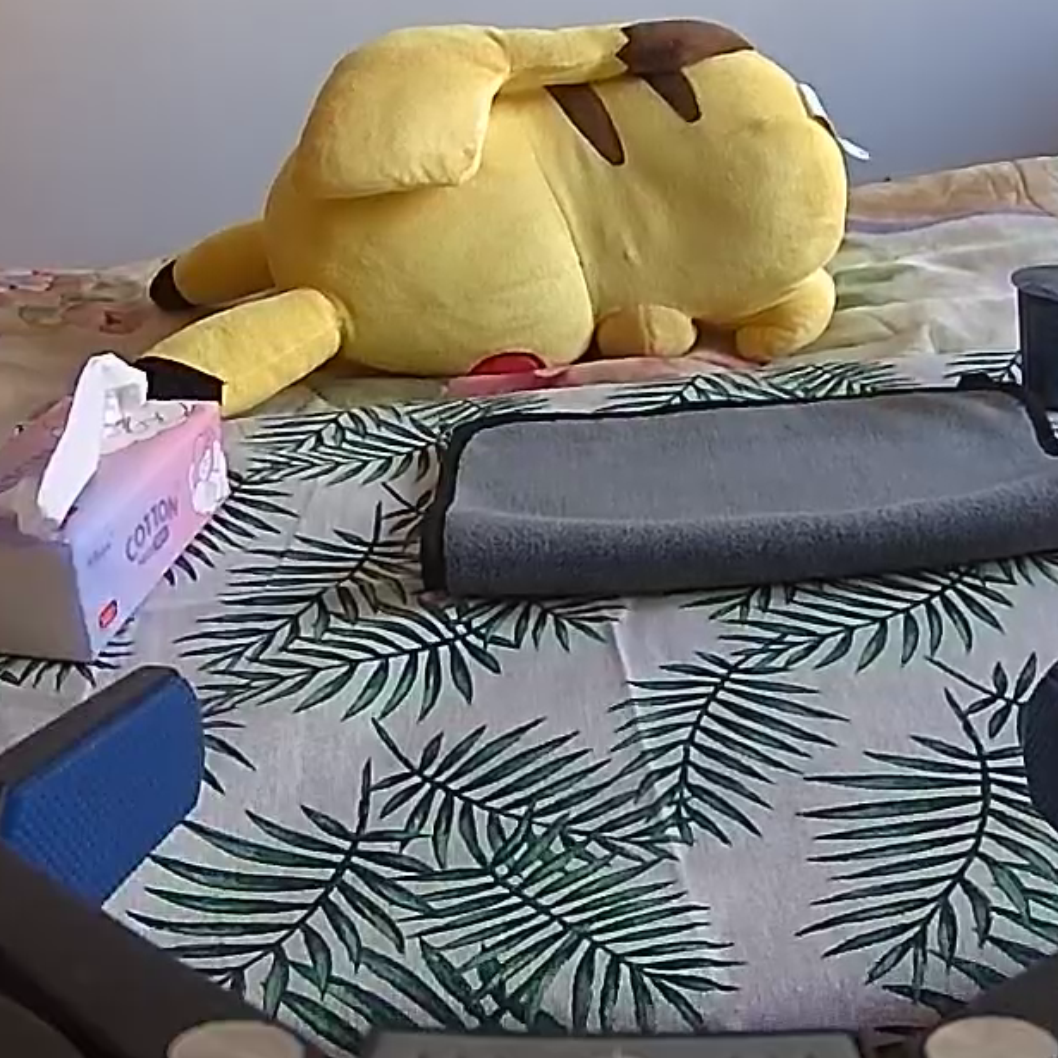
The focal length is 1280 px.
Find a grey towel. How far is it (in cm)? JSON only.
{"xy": [768, 491], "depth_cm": 55.0}
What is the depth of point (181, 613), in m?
0.498
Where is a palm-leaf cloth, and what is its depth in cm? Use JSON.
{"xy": [613, 740], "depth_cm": 40.7}
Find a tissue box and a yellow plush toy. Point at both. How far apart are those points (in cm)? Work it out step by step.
Tissue box: at (79, 534), depth: about 45.1 cm
Yellow plush toy: at (561, 224), depth: about 79.5 cm
Gap in the image plane: about 22.8 cm
Depth gap = 79.5 - 45.1 = 34.4 cm
Distance = sqrt(gap in the image plane^2 + depth gap^2) = sqrt(22.8^2 + 34.4^2) = 41.3 cm
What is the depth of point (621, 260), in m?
0.807
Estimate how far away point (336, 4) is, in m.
1.708
